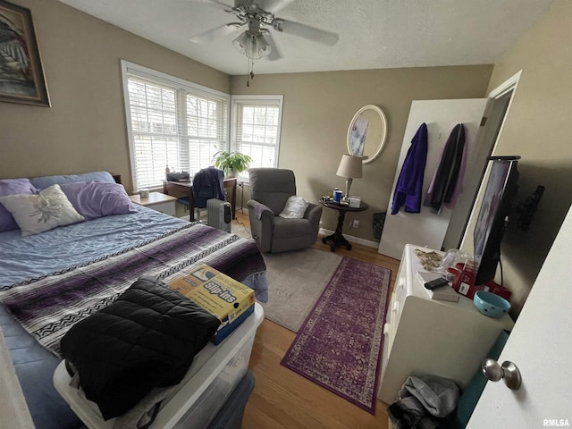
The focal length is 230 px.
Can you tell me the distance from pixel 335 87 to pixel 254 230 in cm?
229

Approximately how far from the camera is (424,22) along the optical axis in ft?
5.95

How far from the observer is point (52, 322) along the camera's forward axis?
89cm

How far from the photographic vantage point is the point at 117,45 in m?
2.43

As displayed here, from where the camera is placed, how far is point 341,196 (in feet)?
10.4

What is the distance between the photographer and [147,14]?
2094 millimetres

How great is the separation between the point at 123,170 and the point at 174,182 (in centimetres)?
60

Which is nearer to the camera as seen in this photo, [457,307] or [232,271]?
[457,307]

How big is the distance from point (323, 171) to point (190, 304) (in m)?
3.16

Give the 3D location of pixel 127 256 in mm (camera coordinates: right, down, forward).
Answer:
(-989, 259, 1412)

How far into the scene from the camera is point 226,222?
2953 mm

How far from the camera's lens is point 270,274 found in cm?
244

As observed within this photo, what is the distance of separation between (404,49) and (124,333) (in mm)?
3072

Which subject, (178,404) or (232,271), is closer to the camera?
(178,404)

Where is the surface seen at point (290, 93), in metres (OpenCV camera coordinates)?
(0.08, -1.87, 3.51)

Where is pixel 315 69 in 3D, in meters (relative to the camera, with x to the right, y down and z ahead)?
(0.42, -2.03, 3.17)

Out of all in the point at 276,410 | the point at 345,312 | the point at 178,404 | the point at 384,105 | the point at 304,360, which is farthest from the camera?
the point at 384,105

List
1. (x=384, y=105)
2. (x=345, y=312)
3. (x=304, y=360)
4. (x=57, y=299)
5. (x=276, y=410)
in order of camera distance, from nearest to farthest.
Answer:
(x=57, y=299), (x=276, y=410), (x=304, y=360), (x=345, y=312), (x=384, y=105)

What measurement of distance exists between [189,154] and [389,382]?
3719mm

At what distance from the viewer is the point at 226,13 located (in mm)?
1957

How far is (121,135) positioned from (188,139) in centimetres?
100

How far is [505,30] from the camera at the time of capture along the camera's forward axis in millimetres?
1805

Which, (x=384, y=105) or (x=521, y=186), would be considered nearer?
(x=521, y=186)
